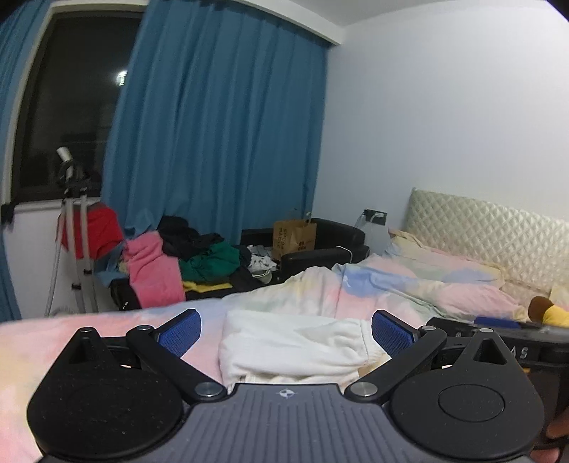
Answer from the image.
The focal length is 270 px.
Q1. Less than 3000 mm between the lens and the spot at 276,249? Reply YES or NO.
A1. YES

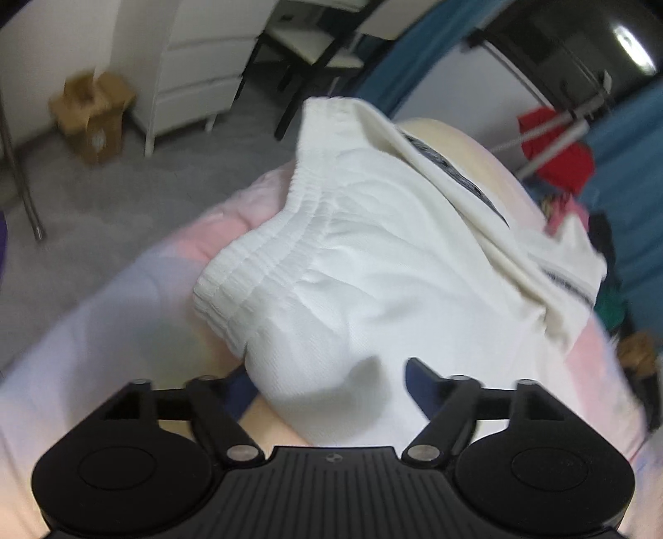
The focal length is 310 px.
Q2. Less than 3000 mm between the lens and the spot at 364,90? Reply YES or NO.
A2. YES

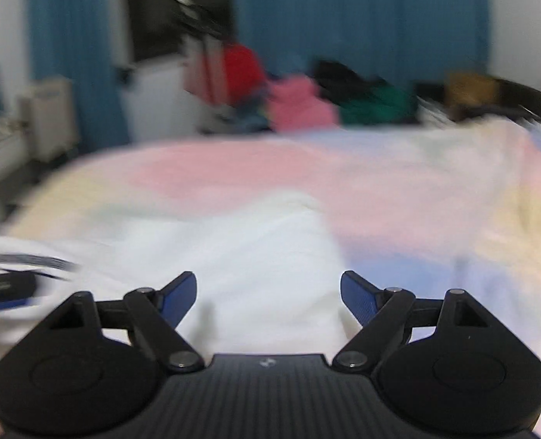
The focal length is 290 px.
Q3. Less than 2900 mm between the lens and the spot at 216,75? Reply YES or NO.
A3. YES

